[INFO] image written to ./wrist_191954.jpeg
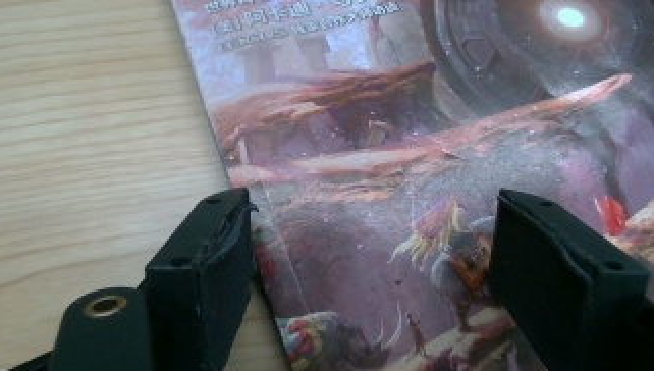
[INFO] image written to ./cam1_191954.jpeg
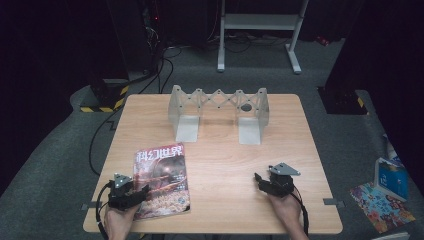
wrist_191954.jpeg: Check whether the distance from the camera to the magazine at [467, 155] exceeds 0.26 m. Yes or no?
no

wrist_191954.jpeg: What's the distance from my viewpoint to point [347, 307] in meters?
0.093 m

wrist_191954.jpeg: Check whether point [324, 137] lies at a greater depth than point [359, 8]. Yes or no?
no

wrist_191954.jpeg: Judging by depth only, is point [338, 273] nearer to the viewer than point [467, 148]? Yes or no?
yes

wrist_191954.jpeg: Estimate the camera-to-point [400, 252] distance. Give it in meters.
0.099 m

